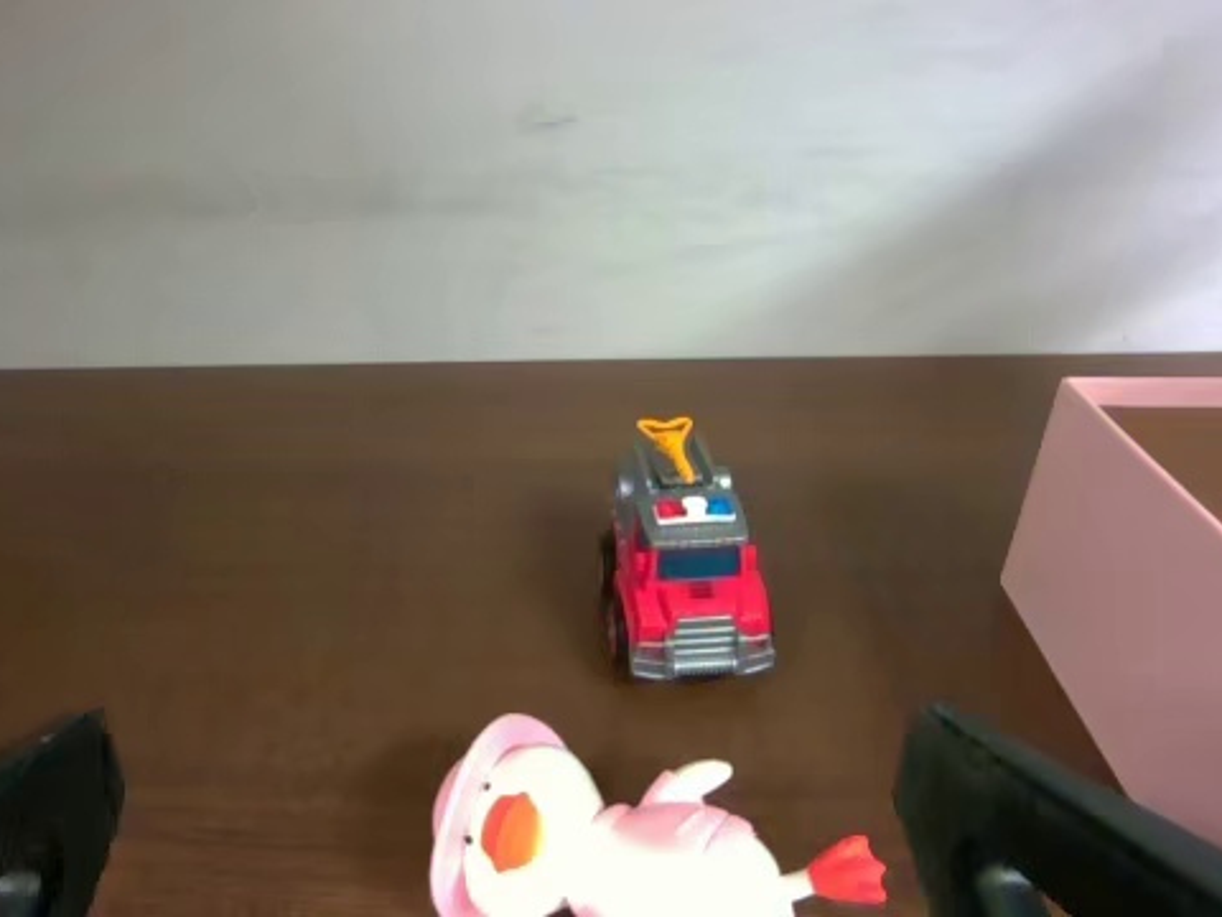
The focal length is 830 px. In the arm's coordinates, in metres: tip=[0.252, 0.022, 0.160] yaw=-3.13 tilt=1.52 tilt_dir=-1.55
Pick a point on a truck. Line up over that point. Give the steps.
Truck: at (683, 589)
Where the gripper would land: below the picture
Error right in the picture ≈ 0.060 m
Error up in the picture ≈ 0.193 m
Picture right, in the arm's axes = (cos(yaw), sin(yaw)) = (cos(-3.13), sin(-3.13)) = (-1.000, -0.012)
Picture up, in the arm's axes = (-sin(yaw), cos(yaw)) = (0.012, -1.000)
Move = error right · picture right + error up · picture up = 0.060 · (-1.000, -0.012) + 0.193 · (0.012, -1.000) = (-0.058, -0.194) m
New position = tip + move = (0.252, 0.022) + (-0.058, -0.194) = (0.194, -0.172) m
Length of the move = √((-0.058)² + (-0.194)²) = 0.202 m
Lined up before moving (within 0.02 m)? 0.202 ≥ 0.02, so no
